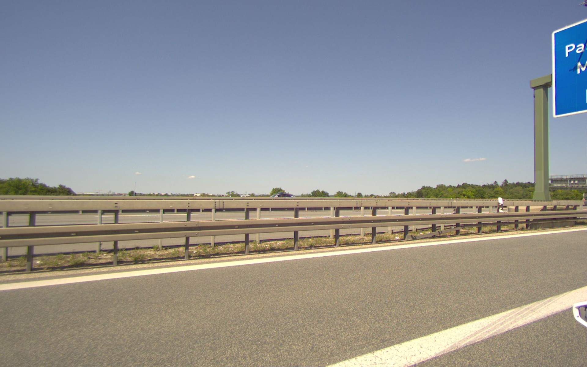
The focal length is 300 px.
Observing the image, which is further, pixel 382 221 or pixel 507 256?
pixel 382 221

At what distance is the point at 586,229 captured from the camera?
11.9 metres

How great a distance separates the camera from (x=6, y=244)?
4.90m

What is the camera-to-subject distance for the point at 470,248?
7.61 m

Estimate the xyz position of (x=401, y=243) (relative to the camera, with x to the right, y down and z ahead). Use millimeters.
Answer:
(2841, 1492, 8093)

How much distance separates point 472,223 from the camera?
1136cm

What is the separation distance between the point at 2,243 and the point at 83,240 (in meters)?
1.07

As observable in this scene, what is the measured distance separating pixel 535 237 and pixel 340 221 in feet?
22.3

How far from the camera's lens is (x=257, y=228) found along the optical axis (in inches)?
276

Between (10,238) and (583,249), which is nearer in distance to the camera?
(10,238)

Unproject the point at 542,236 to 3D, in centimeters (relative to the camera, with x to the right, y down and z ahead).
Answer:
(796, 158, 970)

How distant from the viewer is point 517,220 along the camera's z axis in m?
12.9

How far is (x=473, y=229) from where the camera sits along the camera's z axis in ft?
39.6

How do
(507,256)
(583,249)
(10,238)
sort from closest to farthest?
(10,238), (507,256), (583,249)

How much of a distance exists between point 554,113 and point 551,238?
331 inches

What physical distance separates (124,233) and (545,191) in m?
18.9

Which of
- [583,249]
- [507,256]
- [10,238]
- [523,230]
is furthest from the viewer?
[523,230]

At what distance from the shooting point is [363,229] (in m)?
10.8

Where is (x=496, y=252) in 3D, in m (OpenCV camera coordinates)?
(4.73, 1.52, 7.11)

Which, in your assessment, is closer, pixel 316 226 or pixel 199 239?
pixel 316 226

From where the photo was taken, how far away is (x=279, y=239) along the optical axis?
936 centimetres

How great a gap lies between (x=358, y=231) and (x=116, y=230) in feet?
25.6

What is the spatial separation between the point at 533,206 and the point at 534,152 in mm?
3129
